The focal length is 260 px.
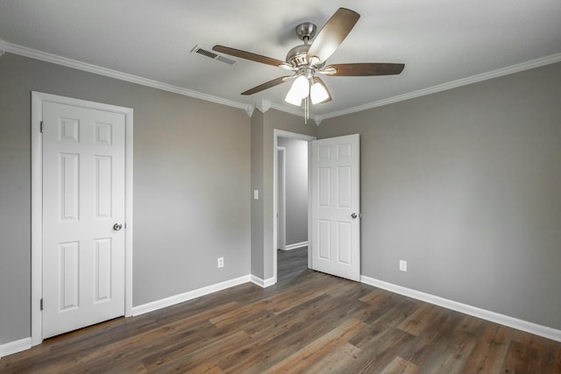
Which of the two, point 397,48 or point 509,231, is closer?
point 397,48

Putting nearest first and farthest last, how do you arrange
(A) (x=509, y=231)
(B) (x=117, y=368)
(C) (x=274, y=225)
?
(B) (x=117, y=368)
(A) (x=509, y=231)
(C) (x=274, y=225)

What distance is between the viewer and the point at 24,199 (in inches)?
84.4

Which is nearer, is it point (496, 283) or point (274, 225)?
point (496, 283)

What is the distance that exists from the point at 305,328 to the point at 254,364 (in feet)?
2.16

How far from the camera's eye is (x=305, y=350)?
213 cm

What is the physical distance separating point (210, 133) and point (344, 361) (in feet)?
8.83

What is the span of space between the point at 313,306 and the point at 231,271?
45.5 inches

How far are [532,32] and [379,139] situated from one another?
171 cm

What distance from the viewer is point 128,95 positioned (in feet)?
8.66

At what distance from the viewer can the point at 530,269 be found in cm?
239

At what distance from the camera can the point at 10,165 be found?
209cm

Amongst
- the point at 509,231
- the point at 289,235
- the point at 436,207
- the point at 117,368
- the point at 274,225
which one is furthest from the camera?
the point at 289,235

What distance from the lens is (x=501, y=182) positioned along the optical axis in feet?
8.32

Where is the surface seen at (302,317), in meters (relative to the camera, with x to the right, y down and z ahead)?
(0.23, 1.32, 2.67)

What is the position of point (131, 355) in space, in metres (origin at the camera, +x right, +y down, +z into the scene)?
(-1.18, 1.33, 2.08)

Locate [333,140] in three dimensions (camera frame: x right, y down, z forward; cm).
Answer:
(76, -67, 380)

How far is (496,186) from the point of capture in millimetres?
2564

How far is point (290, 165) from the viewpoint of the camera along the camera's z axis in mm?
5426

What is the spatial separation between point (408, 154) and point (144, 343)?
3339 millimetres

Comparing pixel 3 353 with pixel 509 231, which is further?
pixel 509 231

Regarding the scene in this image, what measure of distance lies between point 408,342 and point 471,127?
7.13 ft

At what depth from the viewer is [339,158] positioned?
374 centimetres
